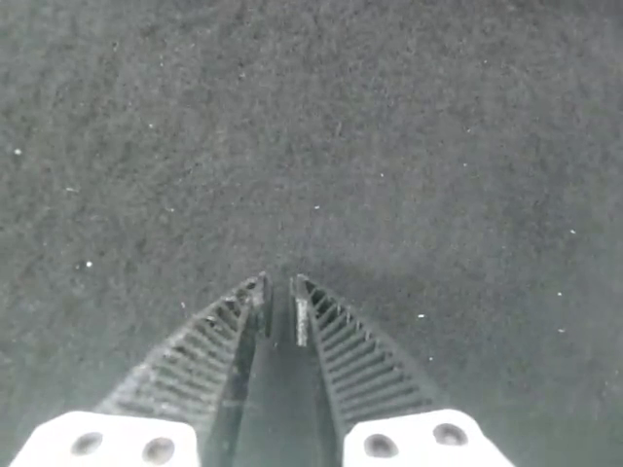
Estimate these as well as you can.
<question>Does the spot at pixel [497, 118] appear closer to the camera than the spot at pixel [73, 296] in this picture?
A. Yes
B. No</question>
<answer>B</answer>
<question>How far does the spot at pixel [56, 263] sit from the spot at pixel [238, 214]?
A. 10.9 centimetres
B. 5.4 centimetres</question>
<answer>B</answer>
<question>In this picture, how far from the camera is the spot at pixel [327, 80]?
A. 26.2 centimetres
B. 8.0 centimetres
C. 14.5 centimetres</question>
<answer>C</answer>
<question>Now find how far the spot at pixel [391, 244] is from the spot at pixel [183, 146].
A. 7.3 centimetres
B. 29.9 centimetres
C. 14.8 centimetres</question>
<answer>A</answer>
